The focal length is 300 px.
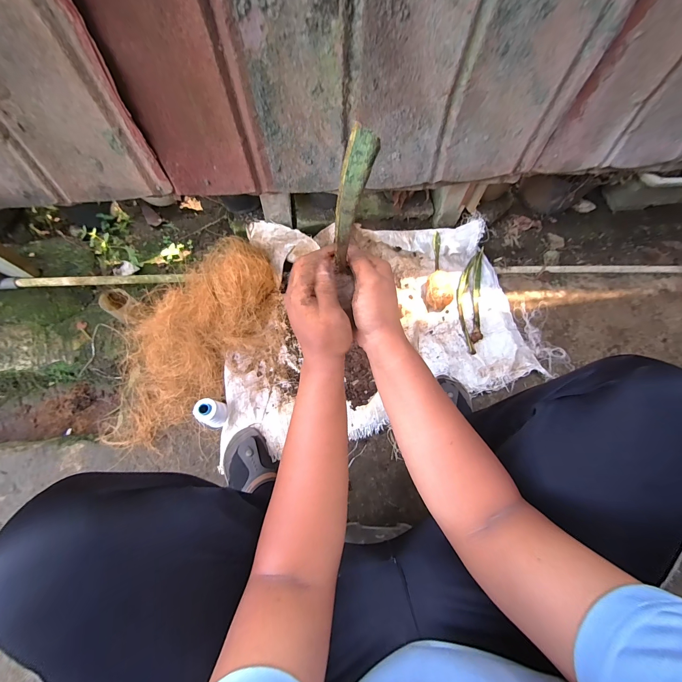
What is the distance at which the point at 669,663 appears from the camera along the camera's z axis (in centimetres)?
17.9

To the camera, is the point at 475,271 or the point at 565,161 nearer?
the point at 565,161

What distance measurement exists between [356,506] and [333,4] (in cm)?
89.7

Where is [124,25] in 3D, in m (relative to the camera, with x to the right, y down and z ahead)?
(-0.309, -0.451, 0.427)

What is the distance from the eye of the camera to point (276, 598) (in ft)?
0.900

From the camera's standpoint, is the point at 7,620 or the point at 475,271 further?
the point at 475,271

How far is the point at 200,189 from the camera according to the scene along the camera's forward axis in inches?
26.19

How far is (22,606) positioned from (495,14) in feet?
2.893

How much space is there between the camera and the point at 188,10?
414 mm

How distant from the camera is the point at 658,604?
20.7 centimetres

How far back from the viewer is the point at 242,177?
640 millimetres

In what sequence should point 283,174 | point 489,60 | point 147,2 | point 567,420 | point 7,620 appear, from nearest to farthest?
point 7,620 < point 567,420 < point 147,2 < point 489,60 < point 283,174

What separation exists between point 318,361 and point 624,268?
1.077 meters

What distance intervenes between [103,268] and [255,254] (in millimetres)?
457

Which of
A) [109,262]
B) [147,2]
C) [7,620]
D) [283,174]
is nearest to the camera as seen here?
[7,620]

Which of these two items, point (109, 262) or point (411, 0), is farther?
point (109, 262)

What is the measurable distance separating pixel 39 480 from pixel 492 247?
1.345 metres

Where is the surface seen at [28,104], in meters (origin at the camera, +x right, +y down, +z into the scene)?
(-0.517, -0.391, 0.494)

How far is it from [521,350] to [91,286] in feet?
3.859

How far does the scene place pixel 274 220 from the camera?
2.771 ft

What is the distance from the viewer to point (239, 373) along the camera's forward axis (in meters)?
0.760

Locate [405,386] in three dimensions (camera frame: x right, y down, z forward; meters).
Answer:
(0.074, 0.053, 0.346)

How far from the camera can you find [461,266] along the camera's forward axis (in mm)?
918
